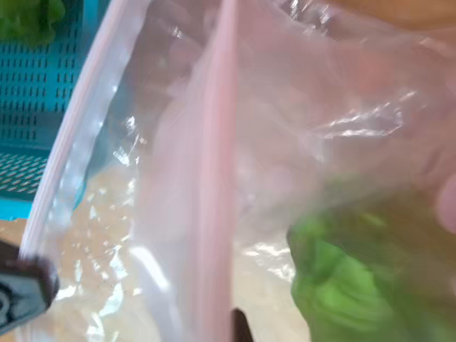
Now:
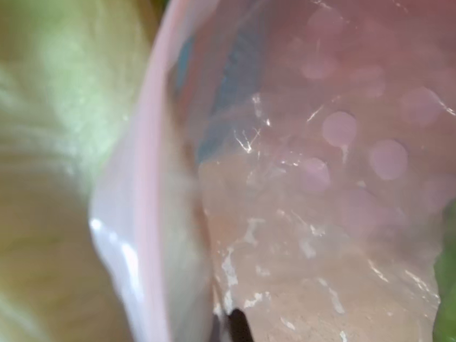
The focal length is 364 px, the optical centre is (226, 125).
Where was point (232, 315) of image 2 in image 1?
on the gripper
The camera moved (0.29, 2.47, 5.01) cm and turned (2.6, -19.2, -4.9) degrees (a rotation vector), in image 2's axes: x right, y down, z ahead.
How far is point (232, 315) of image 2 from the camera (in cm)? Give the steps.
In image 1: it moves with the camera, so can't triangulate
Depth by eye: about 8.8 cm
